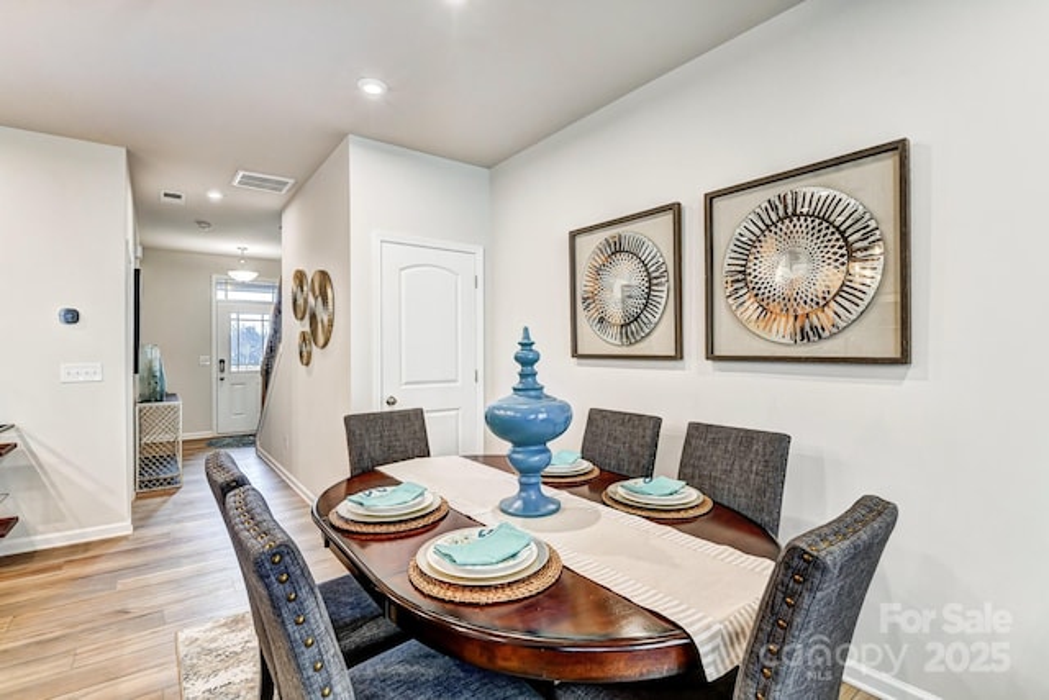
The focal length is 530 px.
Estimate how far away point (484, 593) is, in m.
1.185
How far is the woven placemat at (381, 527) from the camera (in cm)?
159.7
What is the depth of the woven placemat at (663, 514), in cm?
171.6
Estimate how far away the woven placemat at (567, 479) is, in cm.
213.5
